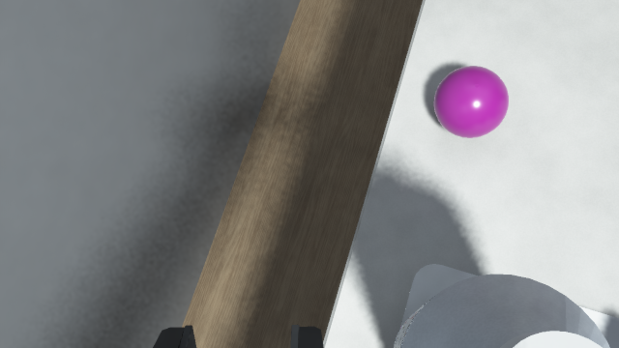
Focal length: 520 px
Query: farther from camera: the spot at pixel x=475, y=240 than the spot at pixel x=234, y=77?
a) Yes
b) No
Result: b) No
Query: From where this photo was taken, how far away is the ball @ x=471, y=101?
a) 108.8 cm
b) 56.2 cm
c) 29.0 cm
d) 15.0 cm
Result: c) 29.0 cm
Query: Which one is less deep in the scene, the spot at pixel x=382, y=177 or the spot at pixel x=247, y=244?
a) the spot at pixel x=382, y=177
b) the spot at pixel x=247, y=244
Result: a) the spot at pixel x=382, y=177
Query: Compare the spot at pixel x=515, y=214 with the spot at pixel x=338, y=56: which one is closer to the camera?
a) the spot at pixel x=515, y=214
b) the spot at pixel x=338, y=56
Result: a) the spot at pixel x=515, y=214
